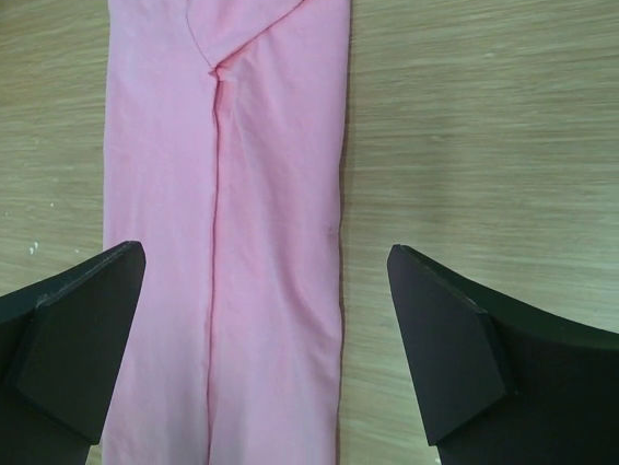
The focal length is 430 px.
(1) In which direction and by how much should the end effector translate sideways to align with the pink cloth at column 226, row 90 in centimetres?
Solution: 3.3cm left
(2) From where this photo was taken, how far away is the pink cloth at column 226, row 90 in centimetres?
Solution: Around 34.4cm
